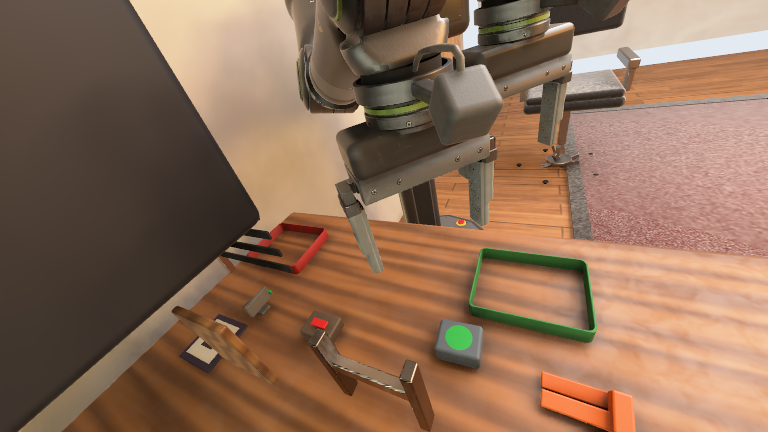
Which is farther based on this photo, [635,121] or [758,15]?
[758,15]

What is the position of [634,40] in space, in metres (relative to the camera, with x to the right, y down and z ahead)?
(3.490, -2.445, 3.791)

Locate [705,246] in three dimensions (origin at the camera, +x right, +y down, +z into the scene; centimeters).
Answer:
(145.7, 13.8, 123.3)

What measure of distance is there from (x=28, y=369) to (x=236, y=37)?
2.934ft

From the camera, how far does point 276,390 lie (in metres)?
0.403

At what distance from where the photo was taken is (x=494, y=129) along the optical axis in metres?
2.812

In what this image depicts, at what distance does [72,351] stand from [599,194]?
2.139 metres

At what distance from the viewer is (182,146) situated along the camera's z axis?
0.262 meters

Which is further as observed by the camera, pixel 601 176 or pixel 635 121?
pixel 635 121

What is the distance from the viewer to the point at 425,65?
0.165 metres

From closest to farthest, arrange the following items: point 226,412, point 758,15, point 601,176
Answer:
point 226,412 < point 601,176 < point 758,15

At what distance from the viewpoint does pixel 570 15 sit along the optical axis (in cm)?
165.8

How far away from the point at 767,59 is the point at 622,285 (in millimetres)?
4372

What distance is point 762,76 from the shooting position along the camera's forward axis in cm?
240.5

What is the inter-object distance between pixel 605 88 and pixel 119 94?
6.633 feet

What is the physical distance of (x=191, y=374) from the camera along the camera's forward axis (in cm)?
45.7

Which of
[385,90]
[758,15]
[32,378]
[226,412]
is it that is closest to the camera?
[385,90]

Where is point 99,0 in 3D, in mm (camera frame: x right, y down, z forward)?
(-215, -163, 205)

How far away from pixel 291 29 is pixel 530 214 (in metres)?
1.572

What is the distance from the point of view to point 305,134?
1.070 metres

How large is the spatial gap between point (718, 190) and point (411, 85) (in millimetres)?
2224

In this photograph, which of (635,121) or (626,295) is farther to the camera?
(635,121)

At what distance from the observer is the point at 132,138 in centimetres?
22.8
